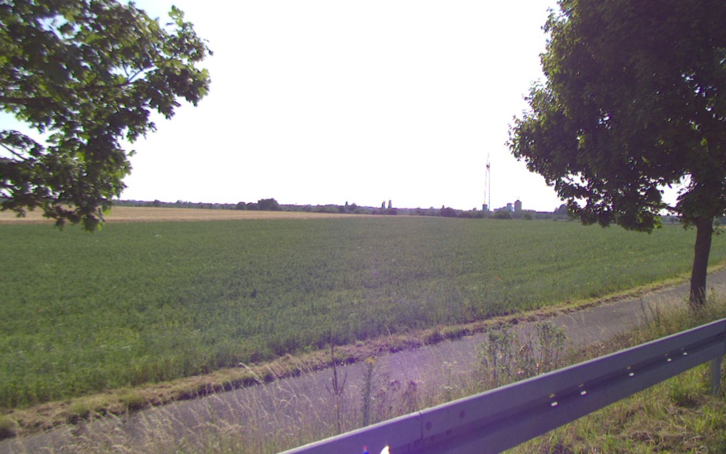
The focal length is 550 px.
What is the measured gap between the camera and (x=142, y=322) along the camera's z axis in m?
14.3

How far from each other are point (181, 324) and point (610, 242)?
43.8 metres

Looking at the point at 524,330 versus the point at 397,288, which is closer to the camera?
the point at 524,330

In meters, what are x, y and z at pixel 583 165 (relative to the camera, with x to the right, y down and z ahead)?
(5.40, -1.44, 13.51)

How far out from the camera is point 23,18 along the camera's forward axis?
95.7 inches

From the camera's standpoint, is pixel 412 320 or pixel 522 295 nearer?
pixel 412 320

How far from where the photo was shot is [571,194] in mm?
13757

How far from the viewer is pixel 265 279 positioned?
22200 mm

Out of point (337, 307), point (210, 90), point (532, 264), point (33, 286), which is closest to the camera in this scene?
point (210, 90)

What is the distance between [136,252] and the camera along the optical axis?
110 ft

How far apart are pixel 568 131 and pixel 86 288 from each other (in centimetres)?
1615

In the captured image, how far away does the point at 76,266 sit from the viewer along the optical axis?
2502 centimetres

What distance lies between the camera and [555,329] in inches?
605

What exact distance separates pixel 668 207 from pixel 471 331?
19.2ft

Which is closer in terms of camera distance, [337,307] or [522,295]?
[337,307]

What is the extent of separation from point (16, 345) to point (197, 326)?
3.89 m

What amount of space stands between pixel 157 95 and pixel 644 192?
1358 cm

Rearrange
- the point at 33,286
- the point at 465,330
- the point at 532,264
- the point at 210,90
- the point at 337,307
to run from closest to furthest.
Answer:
the point at 210,90
the point at 465,330
the point at 337,307
the point at 33,286
the point at 532,264

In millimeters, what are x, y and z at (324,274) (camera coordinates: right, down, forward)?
(-1678, 2007, 24358)

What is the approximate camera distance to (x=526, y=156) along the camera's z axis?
1546 cm

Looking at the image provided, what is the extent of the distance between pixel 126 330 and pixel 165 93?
1083cm

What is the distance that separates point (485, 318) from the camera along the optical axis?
16.8m

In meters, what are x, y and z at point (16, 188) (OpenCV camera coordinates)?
(-2.45, -0.26, 3.97)
